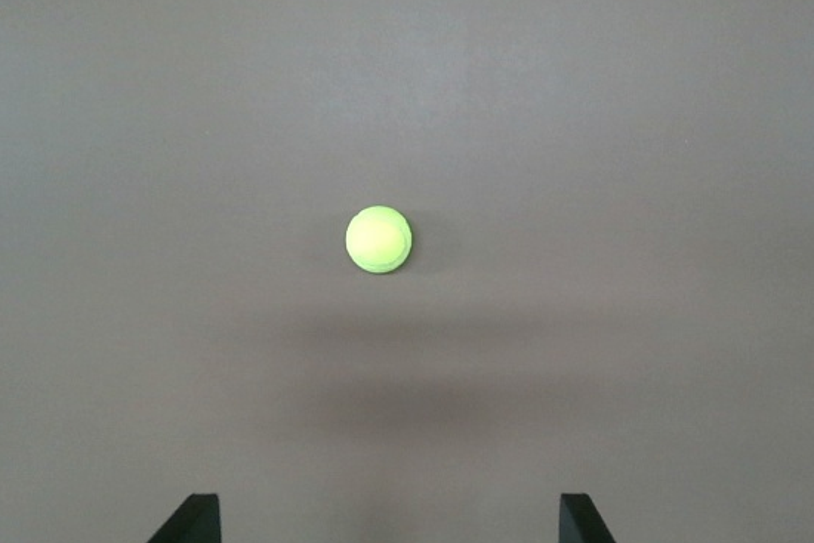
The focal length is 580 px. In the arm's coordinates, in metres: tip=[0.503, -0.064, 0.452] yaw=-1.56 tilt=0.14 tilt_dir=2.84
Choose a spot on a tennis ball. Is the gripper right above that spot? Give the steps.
Tennis ball: at (379, 238)
Spot straight below the gripper: (436, 249)
Error right in the image: about -0.053 m
Error up in the image: about 0.020 m
Image right, in the arm's axes = (cos(yaw), sin(yaw)) = (cos(-1.56), sin(-1.56)) = (0.011, -1.000)
Image up, in the arm's axes = (-sin(yaw), cos(yaw)) = (1.000, 0.011)
Move = error right * image right + error up * image up = -0.053 * (0.011, -1.000) + 0.020 * (1.000, 0.011) = (0.019, 0.053) m
Target = tip + move = (0.503, -0.064) + (0.019, 0.053) = (0.522, -0.011) m
Distance to move = sqrt(0.019^2 + 0.053^2) = 0.056 m
Lined up (within 0.02 m)? 0.056 >= 0.02, so no
